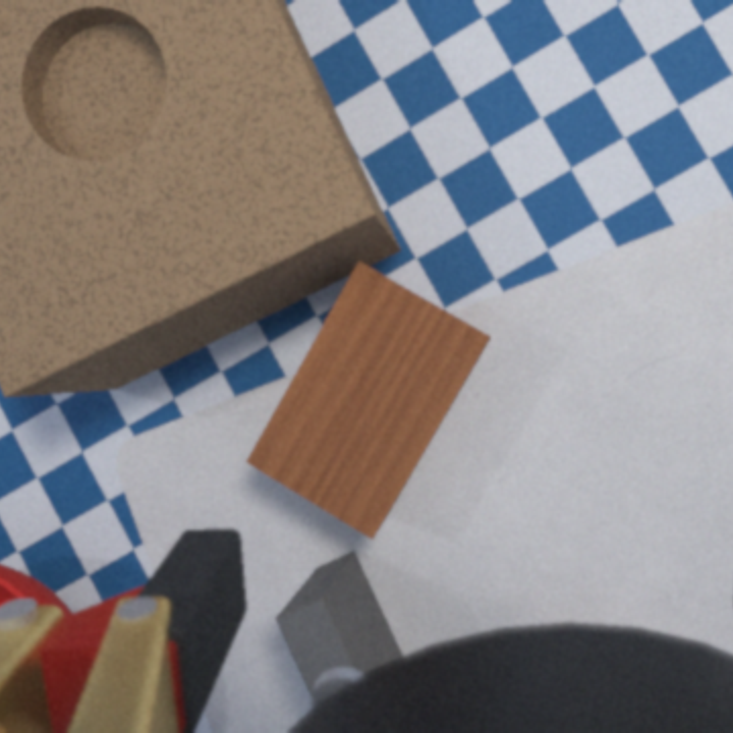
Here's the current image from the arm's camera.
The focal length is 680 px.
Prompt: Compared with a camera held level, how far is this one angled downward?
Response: around 80°

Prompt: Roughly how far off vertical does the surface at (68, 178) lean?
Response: around 90°

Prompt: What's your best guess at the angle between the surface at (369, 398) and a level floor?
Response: around 0°

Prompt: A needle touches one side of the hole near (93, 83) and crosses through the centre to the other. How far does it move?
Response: around 49 millimetres

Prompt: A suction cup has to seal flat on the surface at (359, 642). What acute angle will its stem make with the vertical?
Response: around 90°

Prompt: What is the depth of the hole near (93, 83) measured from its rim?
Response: around 11 millimetres

